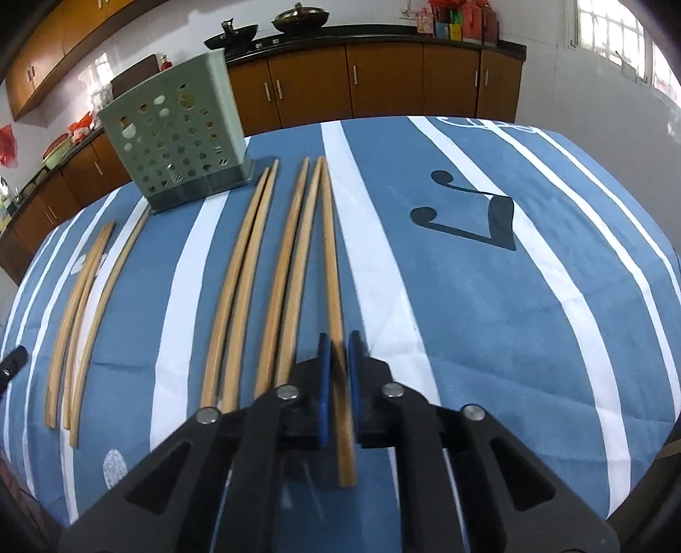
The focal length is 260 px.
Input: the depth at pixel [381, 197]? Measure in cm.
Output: 20.2 centimetres
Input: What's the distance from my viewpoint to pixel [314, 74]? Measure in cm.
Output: 97.7 centimetres
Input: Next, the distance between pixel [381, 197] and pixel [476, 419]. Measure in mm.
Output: 177 millimetres
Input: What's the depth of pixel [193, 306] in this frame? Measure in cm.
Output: 15.3 centimetres
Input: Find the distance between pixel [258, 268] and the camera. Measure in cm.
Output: 16.8 centimetres
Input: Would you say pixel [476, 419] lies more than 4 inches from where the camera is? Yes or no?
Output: no
